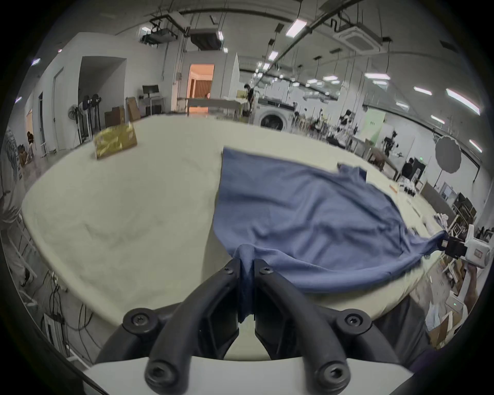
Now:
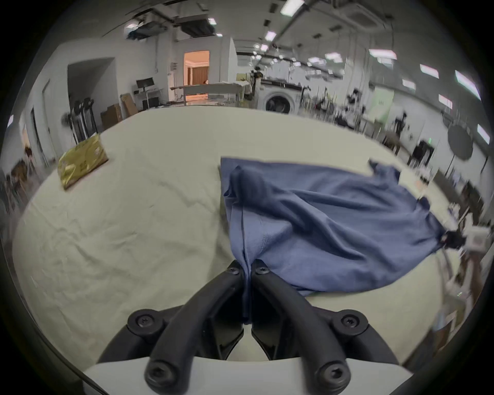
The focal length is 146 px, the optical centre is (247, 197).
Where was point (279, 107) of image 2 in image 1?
[273, 125]
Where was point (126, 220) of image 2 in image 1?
[161, 173]
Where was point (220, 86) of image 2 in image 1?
[221, 101]
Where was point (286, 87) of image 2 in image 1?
[281, 107]
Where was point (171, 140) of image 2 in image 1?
[186, 138]
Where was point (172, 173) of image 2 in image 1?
[190, 156]
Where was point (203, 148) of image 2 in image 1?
[210, 146]
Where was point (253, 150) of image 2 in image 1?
[244, 150]
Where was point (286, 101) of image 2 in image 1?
[280, 120]
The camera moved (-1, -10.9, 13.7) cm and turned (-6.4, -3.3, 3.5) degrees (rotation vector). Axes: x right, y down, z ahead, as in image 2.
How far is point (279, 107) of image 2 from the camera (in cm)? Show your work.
Match in image 1: (273, 125)
Lens distortion: too large to triangulate
Depth: about 181.6 cm
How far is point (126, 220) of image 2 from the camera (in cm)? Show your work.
Match in image 1: (161, 173)
Lens distortion: too large to triangulate
Depth: about 16.0 cm
